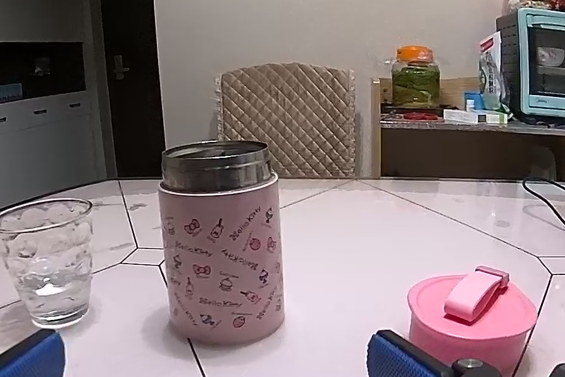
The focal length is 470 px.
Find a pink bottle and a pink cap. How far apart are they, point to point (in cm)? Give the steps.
Pink bottle: pixel (222, 258), depth: about 30.4 cm
Pink cap: pixel (469, 325), depth: about 25.2 cm
Difference across the image: about 15.6 cm
Depth difference = 30.4 - 25.2 = 5.2 cm
Straight-line distance = sqrt(difference across the image^2 + depth difference^2) = sqrt(15.6^2 + 5.2^2) = 16.4 cm
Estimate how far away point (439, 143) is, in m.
1.348
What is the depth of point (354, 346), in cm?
30.5
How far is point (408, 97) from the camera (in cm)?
124.8
